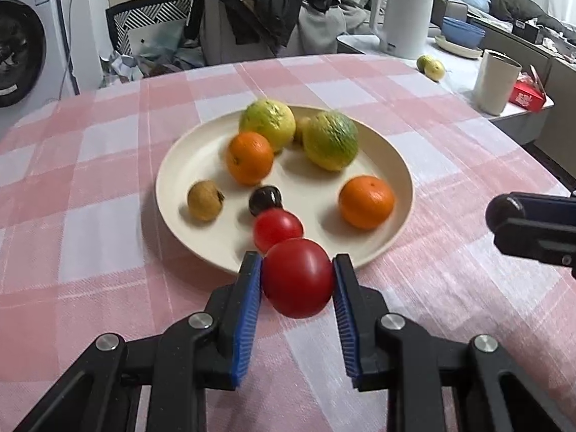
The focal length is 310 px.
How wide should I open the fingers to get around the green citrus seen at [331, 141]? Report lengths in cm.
4.8 cm
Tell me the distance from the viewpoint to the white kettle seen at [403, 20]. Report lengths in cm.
77.0 cm
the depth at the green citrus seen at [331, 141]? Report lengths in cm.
24.6 cm
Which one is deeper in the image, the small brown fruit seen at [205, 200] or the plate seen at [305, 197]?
the plate
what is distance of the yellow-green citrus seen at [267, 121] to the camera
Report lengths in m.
0.255 m
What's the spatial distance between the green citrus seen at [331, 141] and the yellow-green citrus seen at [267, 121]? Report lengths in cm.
5.5 cm
